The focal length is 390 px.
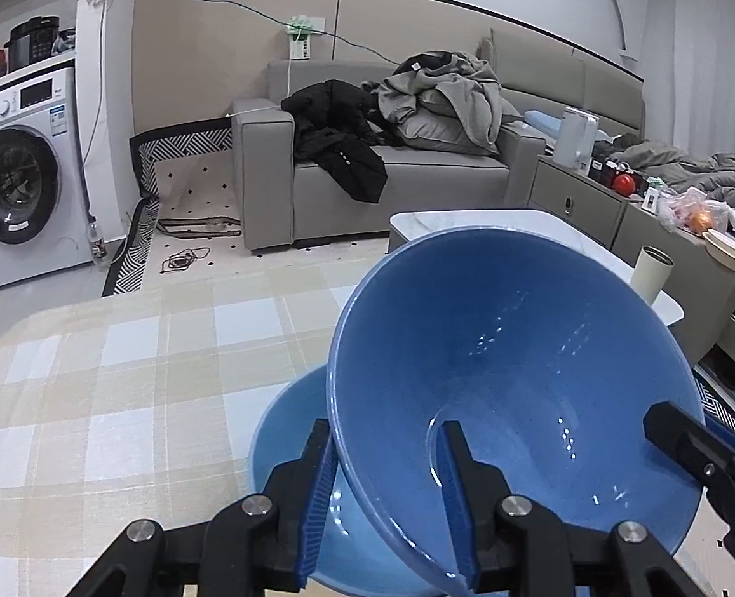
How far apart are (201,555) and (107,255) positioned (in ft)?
7.351

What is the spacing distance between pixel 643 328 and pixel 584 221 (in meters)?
1.719

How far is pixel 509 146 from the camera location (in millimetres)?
2169

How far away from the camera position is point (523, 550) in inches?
2.41

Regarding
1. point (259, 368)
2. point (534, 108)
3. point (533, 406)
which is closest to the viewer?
point (533, 406)

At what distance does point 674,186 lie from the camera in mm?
1786

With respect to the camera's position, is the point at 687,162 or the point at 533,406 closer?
the point at 533,406

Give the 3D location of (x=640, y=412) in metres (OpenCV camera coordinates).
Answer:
(0.150, 0.060, 0.169)

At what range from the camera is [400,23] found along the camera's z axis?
228.1 cm

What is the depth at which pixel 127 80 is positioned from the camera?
1.805m

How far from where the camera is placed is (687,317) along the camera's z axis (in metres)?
1.194

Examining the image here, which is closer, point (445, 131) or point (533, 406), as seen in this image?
point (533, 406)

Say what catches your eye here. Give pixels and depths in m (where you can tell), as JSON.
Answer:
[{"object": "dark blue bowl", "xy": [514, 402], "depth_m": 0.210}, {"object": "checked tablecloth", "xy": [98, 388], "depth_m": 0.435}, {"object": "lighter blue bowl", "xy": [295, 438]}]

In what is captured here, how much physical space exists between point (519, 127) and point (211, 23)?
2124 millimetres

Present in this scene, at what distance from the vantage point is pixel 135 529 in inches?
2.56

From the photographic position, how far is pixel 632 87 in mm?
3038

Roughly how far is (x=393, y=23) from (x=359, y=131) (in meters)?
1.139

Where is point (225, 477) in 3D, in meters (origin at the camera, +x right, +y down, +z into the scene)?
(-0.151, 0.185, 0.360)
